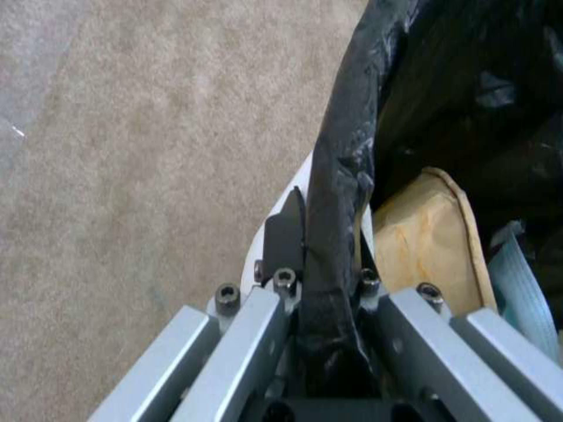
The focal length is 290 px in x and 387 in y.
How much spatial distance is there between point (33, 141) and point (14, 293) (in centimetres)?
16.9

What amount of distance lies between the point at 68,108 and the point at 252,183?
0.31 metres

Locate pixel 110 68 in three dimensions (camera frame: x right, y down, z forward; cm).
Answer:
(-29.4, -18.2, 49.5)

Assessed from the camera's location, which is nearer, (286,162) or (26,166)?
(26,166)

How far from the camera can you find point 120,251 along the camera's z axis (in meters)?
0.43

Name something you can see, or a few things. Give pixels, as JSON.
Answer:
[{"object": "brown cardboard scrap", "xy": [428, 235]}]

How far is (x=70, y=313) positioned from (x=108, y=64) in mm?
314

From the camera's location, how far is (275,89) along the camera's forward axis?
0.61 metres

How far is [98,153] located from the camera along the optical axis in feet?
1.49

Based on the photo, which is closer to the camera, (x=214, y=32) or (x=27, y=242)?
(x=27, y=242)

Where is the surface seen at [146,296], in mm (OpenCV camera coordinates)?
(-194, 96, 416)

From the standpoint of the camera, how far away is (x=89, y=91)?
472mm

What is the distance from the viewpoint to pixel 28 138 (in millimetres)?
425

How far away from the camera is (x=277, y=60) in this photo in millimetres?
630

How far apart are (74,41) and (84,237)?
0.852ft

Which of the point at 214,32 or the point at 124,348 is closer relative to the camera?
the point at 124,348

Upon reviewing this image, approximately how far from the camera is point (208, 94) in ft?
1.81

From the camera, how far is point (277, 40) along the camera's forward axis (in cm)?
64.2
